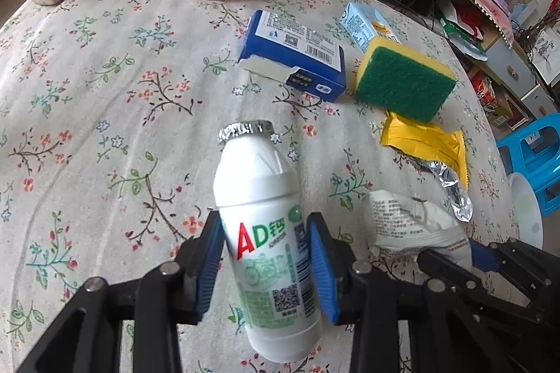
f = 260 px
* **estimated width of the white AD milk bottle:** 3.3 cm
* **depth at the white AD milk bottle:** 9.7 cm
